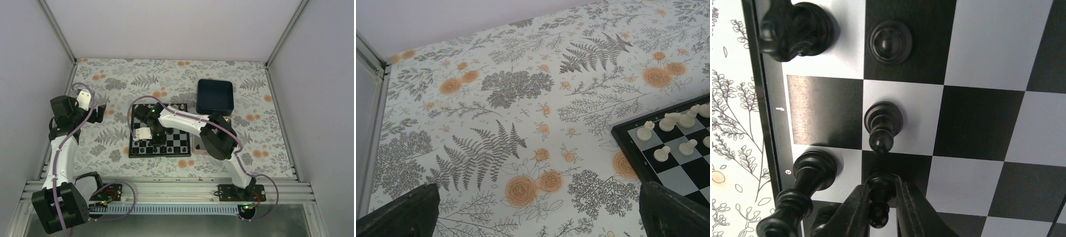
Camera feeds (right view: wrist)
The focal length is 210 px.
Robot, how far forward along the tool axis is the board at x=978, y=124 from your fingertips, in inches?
0.3 inches

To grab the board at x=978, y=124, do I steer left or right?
right

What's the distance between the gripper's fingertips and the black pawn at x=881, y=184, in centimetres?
0.7 centimetres

